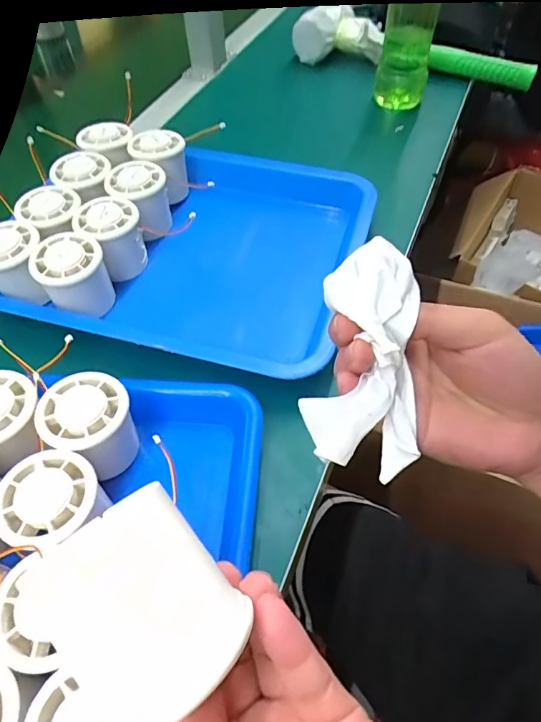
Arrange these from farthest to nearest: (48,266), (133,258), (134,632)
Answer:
(133,258)
(48,266)
(134,632)

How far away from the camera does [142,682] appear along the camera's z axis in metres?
0.138

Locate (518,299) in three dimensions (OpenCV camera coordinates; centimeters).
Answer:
(44.1, -11.0, 85.3)

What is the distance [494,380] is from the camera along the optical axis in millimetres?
244

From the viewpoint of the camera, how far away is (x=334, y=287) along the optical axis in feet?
0.780

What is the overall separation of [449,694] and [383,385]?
0.310 meters

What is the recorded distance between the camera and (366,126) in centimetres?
65.3

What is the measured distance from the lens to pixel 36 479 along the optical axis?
0.922 feet

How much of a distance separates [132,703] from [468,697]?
0.350 metres

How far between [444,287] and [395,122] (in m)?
0.348

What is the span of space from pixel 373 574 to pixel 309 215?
38.6cm

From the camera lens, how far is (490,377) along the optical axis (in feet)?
0.801

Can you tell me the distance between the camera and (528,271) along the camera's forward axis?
0.857m

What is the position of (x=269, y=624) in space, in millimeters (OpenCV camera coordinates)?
(0, 89, 162)

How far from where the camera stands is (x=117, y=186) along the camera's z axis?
0.446 m

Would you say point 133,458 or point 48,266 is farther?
point 48,266

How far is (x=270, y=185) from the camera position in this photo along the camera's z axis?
0.499m

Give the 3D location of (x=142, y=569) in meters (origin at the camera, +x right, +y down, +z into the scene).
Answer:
(-0.041, 0.067, 0.154)

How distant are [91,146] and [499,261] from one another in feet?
2.264

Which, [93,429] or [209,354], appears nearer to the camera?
[93,429]

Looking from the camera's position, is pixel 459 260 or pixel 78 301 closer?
pixel 78 301

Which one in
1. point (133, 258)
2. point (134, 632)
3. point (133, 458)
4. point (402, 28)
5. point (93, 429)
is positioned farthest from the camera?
point (402, 28)

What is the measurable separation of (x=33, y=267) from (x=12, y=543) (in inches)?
8.57
